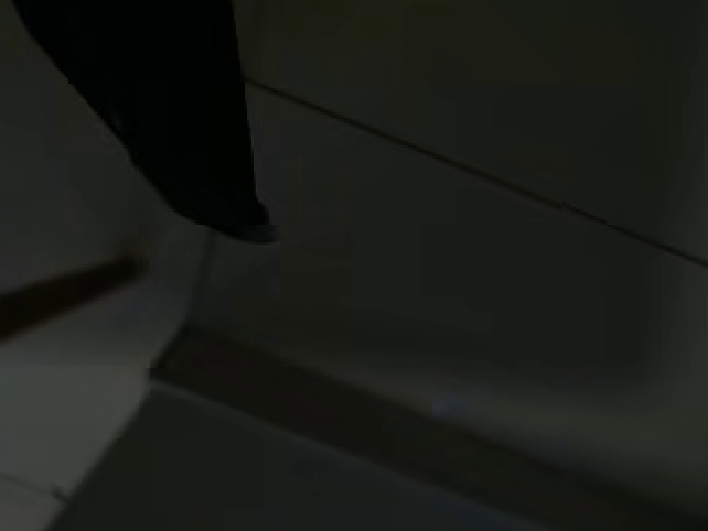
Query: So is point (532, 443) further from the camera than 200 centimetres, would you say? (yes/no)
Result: No
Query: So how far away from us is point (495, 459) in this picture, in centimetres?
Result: 83.4
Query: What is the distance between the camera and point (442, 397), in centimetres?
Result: 86.6
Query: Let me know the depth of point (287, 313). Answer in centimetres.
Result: 87.2
